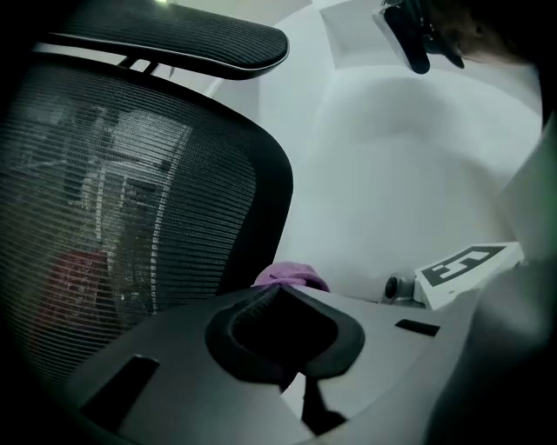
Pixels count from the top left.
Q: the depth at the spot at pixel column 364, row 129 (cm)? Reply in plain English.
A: It's about 18.7 cm away.
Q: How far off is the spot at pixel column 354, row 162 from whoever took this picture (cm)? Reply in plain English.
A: That's 19.1 cm.
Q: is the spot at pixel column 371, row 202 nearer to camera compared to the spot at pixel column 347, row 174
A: Yes
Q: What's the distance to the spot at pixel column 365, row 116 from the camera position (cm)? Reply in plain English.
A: Its depth is about 18.6 cm.
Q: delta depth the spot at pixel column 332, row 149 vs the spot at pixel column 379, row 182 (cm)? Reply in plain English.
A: About 5.7 cm further away.
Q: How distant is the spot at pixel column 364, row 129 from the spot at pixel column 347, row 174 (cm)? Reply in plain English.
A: It's about 10.4 cm.
